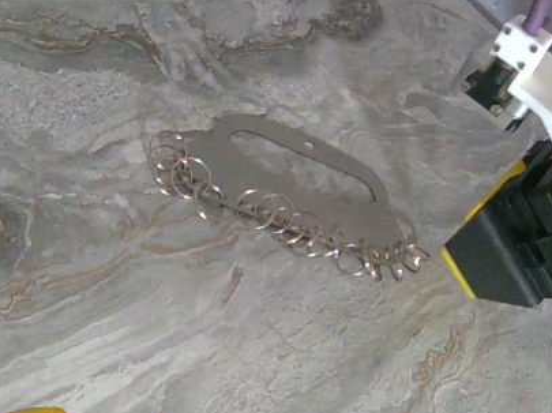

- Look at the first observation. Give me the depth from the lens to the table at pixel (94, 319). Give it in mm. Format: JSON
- {"estimate_mm": 246}
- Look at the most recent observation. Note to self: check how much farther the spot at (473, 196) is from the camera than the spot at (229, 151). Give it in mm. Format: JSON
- {"estimate_mm": 69}
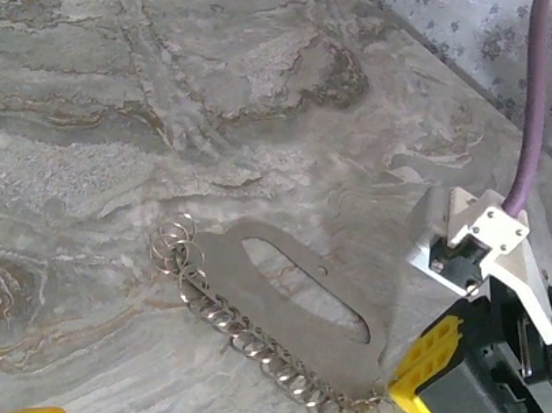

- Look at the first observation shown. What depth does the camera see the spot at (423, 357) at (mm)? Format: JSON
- {"estimate_mm": 300}
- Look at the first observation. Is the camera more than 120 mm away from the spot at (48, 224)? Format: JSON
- {"estimate": true}
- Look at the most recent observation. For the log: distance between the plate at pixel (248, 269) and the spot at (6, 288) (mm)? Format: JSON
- {"estimate_mm": 131}
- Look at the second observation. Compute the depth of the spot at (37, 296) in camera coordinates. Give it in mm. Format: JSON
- {"estimate_mm": 278}
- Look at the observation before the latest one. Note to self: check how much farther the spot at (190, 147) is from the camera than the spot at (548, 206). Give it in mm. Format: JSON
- {"estimate_mm": 93}
